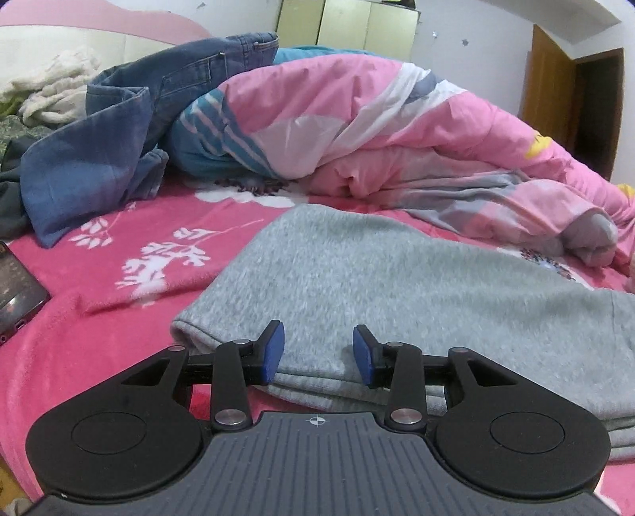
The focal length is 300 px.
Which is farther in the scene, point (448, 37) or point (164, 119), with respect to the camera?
point (448, 37)

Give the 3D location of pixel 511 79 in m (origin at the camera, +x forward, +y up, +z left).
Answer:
(1.765, 1.538, -1.635)

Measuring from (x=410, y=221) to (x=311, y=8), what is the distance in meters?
2.097

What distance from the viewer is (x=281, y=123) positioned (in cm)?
40.4

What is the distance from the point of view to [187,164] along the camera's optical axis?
412 mm

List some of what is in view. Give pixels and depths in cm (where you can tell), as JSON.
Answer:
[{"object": "phone", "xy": [16, 294]}, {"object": "pink quilt", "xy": [377, 131], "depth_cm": 41.6}, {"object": "pale knit", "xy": [52, 91]}, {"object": "pink sheet", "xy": [119, 286], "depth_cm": 18.3}, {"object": "grey garment", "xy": [397, 286]}]

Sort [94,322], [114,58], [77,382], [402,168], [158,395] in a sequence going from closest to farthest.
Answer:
[158,395] → [77,382] → [94,322] → [402,168] → [114,58]

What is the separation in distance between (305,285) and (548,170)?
62.1 centimetres

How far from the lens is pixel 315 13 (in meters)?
1.591

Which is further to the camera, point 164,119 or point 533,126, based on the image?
point 533,126

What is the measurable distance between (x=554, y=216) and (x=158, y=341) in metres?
0.640

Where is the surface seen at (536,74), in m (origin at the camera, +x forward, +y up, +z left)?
(1.459, 1.416, -1.661)

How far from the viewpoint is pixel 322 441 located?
2.10 inches

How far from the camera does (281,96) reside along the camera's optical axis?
0.381 m

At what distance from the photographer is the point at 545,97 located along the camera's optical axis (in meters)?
1.550

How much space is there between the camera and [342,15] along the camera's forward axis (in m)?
1.575

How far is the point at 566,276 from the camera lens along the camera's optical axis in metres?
0.408

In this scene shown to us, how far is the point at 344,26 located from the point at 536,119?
1.592 metres
